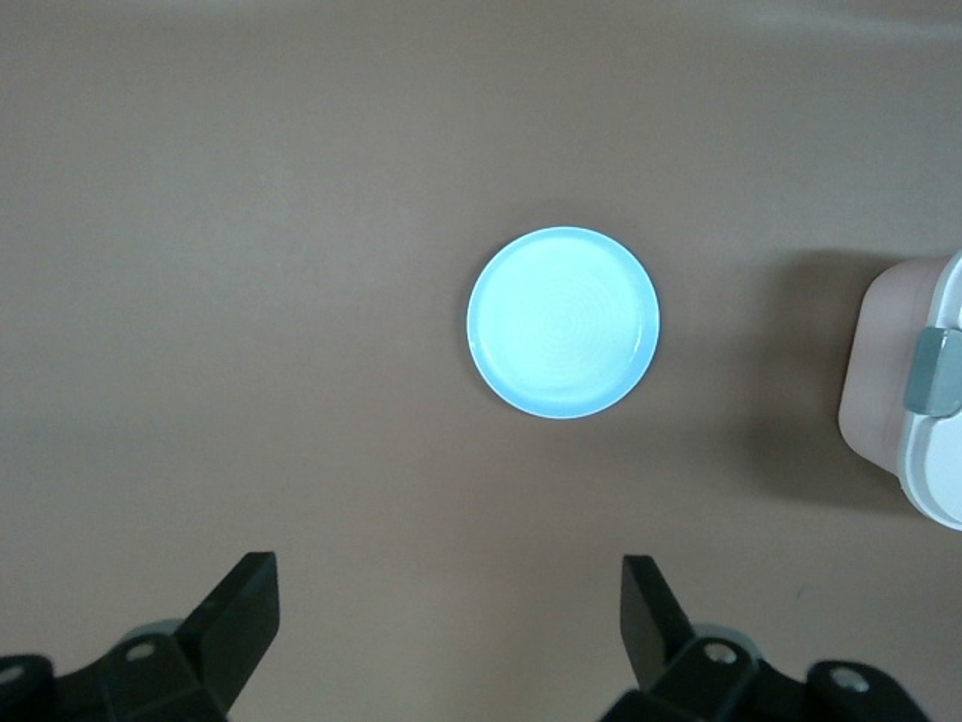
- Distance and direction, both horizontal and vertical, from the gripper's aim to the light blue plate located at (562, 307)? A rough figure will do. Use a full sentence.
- Lining up the fingers on the light blue plate means moving them 86 millimeters to the right and 85 millimeters up.
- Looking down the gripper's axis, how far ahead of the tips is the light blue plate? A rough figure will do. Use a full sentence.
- For the fingertips to be even with the light blue plate, the arm must advance 421 millimeters.
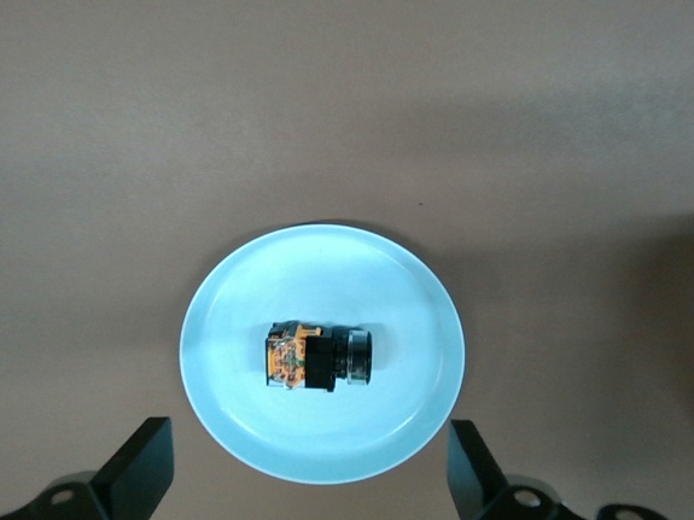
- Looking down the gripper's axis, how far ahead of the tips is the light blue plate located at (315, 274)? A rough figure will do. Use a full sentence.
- For the fingertips to be even with the light blue plate, the arm must advance 147 millimeters.
